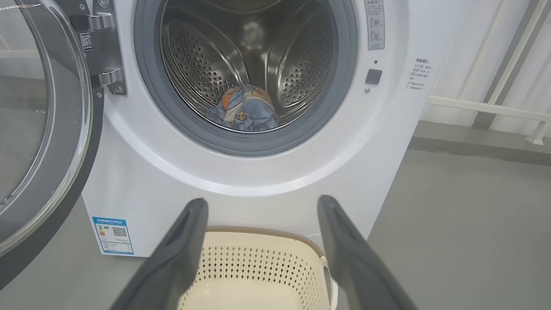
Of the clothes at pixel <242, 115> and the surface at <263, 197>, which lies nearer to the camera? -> The nearer one is the surface at <263, 197>.
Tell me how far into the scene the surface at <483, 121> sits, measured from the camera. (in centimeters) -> Estimated at 142.5 centimeters.
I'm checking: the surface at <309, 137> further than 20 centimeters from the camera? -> yes
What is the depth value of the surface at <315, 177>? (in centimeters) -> Around 51.9 centimeters.
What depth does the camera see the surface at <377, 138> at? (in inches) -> Looks like 18.7 inches.
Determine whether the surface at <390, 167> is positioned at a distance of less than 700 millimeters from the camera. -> yes
